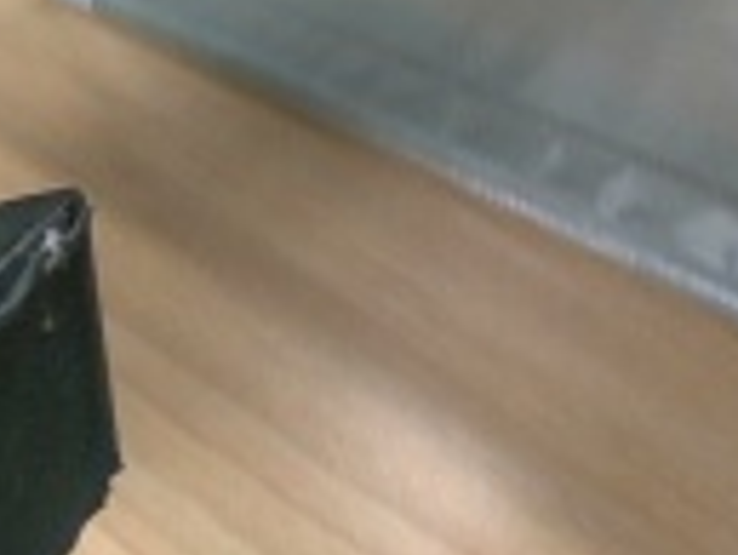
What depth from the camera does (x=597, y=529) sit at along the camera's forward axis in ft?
0.787

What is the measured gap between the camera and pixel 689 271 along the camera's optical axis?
26.5 cm

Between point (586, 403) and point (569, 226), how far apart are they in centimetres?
4.7

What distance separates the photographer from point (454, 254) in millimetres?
295

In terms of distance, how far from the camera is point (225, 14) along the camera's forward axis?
1.256 ft

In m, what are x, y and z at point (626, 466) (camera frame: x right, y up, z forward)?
(0.051, -0.037, 0.246)

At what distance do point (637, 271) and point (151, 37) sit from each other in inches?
7.36

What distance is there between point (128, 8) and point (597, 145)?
17.1 cm

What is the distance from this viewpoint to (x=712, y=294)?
0.260m

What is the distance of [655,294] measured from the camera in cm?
26.8

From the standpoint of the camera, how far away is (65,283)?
0.282 ft

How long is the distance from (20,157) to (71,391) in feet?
0.990

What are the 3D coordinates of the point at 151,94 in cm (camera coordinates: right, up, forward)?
(-6.1, 5.4, 37.4)

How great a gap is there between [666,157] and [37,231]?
0.738ft

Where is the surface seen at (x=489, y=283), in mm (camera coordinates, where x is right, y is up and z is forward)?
(28, -1, 287)

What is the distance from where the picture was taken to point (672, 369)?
0.837 feet

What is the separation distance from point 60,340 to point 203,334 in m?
0.224

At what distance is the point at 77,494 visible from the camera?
0.089 metres
